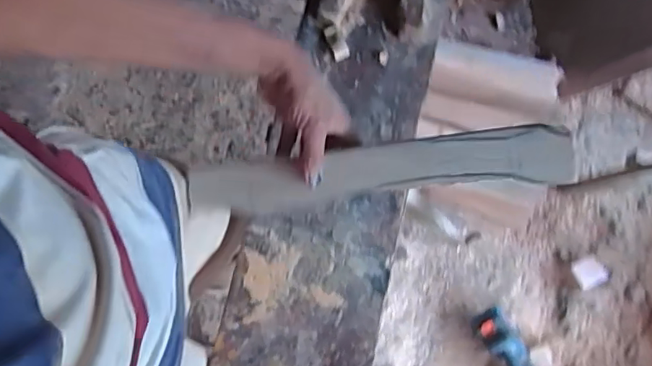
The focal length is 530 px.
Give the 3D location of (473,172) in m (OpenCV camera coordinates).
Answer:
(0.158, -0.012, 0.568)

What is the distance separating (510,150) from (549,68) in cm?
91.0

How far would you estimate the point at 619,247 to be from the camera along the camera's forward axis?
4.530 ft

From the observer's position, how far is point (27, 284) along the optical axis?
317 millimetres

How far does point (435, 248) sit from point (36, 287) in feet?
3.800

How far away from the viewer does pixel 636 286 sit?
53.87 inches

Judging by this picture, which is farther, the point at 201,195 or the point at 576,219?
the point at 576,219

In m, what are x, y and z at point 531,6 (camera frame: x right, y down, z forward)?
(0.576, -0.497, 1.494)

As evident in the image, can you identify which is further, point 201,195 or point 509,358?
point 509,358

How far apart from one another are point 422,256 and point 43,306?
115.1 cm

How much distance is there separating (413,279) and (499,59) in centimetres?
61.1

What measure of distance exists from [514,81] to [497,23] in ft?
0.773

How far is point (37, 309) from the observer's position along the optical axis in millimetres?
314

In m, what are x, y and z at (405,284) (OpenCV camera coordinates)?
(0.207, 0.266, 1.381)

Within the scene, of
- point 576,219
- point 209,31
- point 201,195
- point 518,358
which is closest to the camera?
point 209,31

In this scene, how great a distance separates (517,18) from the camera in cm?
151.8

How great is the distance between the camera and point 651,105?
139.2 centimetres

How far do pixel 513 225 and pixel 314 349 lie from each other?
0.818 metres

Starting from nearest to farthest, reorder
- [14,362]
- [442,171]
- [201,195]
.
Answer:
[14,362]
[442,171]
[201,195]

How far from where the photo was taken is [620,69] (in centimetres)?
131.2

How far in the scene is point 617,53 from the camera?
131.4 cm

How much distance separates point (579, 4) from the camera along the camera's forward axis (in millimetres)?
1401

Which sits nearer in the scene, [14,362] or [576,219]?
[14,362]
